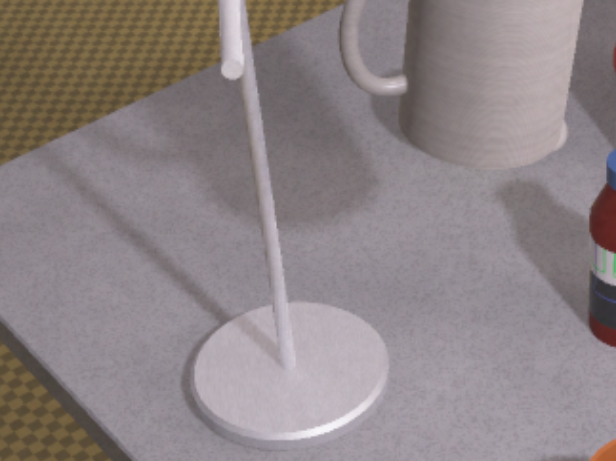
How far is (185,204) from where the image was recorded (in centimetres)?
120.6

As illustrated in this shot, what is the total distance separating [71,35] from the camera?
8.403 ft

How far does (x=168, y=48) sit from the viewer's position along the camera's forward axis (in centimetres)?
250.5

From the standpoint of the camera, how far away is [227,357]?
105.6 cm

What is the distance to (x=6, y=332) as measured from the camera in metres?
1.130

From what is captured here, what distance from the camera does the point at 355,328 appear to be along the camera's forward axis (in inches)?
41.94

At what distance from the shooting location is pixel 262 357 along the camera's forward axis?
1.053m

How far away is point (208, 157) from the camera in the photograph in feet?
4.097

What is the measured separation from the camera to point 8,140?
2360mm
